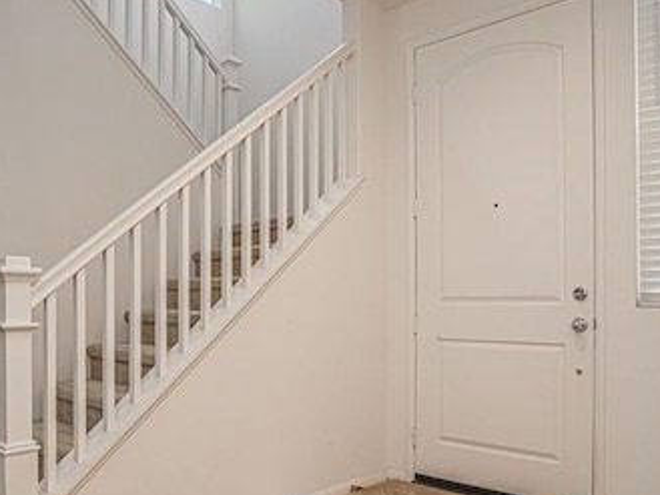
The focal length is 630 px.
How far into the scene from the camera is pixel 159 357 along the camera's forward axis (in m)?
2.27

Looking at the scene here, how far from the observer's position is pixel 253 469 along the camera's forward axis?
2592mm

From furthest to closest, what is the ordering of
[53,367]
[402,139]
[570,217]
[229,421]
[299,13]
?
1. [299,13]
2. [402,139]
3. [570,217]
4. [229,421]
5. [53,367]

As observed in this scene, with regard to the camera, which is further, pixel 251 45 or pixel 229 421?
pixel 251 45

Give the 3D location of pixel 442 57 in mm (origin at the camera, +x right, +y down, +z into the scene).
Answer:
(547, -963, 3382)

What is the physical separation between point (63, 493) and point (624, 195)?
2.46m

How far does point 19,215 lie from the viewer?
2.99m

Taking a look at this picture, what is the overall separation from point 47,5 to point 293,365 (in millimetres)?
2295

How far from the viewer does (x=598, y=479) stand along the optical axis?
2791 mm

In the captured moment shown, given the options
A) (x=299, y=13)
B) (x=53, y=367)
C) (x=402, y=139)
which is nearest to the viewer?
(x=53, y=367)

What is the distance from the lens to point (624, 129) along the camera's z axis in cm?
283

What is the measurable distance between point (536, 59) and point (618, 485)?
6.18ft

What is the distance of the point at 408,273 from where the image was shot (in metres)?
3.42

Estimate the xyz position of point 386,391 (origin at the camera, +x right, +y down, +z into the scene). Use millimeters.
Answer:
(285, 779, 3422)

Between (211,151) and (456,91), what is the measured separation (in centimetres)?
141

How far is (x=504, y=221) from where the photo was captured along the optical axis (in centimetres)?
313

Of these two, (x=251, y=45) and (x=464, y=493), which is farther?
(x=251, y=45)

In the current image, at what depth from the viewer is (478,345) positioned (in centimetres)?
317

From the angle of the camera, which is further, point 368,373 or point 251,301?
point 368,373

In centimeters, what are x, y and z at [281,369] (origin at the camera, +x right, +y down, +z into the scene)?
(-22, 54, 276)

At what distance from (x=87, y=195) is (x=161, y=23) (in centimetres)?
132

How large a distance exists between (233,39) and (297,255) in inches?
126

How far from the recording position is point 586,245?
2.90m
